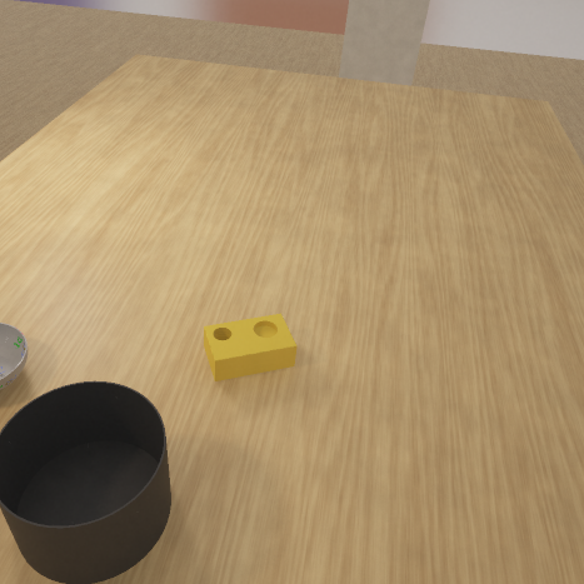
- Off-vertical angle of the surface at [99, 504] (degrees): 90
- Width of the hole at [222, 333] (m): 0.02
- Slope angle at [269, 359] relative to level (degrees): 90
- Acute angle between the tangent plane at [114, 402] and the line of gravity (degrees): 0
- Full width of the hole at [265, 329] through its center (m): 0.03
